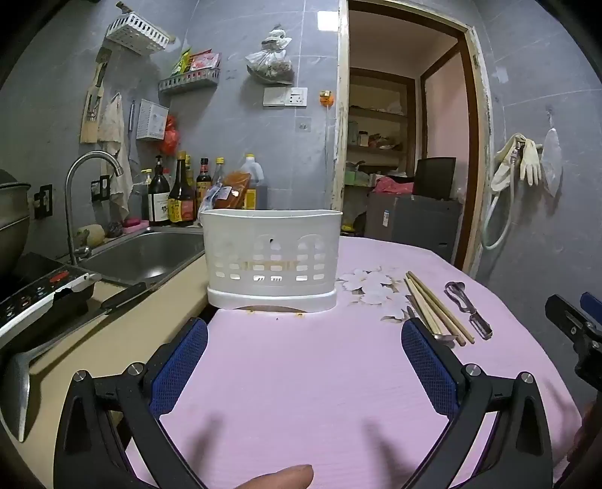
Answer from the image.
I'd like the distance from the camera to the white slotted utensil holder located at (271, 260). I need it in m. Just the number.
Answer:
0.283
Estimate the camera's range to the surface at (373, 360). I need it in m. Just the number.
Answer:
0.214
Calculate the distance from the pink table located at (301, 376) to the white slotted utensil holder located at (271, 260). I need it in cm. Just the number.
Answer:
14.4
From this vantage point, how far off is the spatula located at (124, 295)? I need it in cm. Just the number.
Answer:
24.4
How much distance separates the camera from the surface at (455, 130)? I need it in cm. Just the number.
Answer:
118.4
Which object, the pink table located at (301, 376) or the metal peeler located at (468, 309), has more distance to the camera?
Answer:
metal peeler
